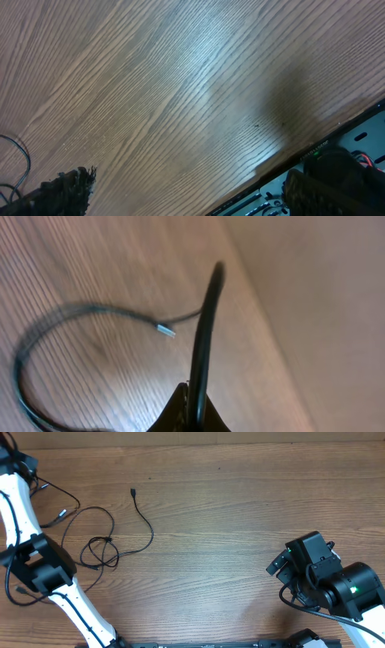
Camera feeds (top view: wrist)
the arm mounting rail @ (x=374, y=133) L/R of the jaws: right
end effector approach offset of the arm mounting rail @ (x=374, y=133): 0.145 m
